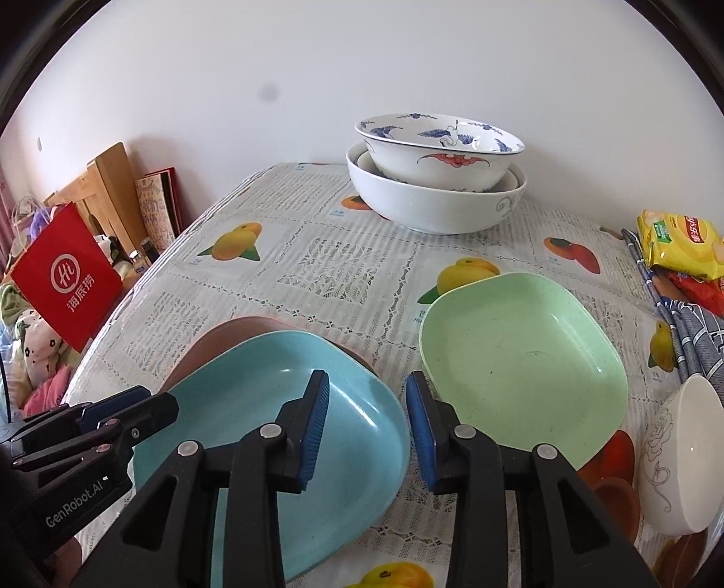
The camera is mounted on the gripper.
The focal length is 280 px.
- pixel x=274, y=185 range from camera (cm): 37.2
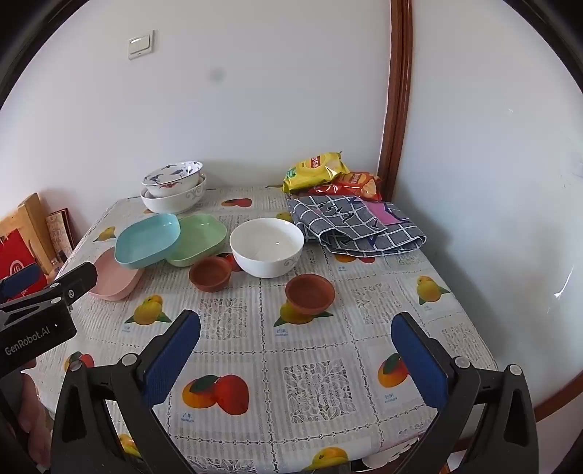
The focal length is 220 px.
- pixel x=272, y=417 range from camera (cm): 20.1
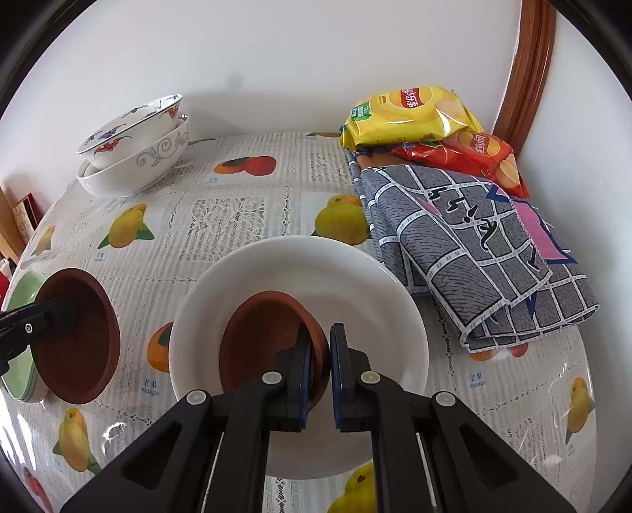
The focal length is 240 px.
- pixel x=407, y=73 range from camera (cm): 29.8
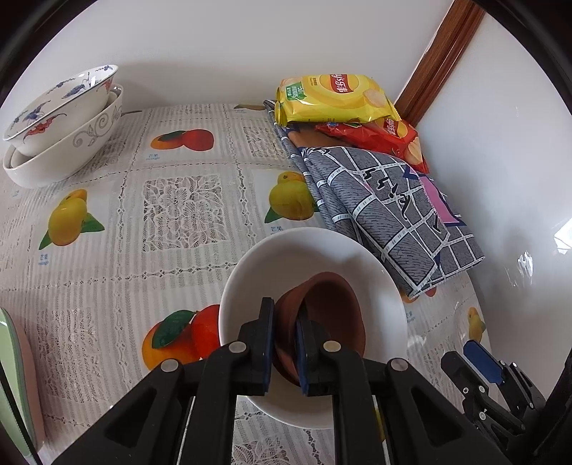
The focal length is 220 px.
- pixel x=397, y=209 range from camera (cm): 23.9
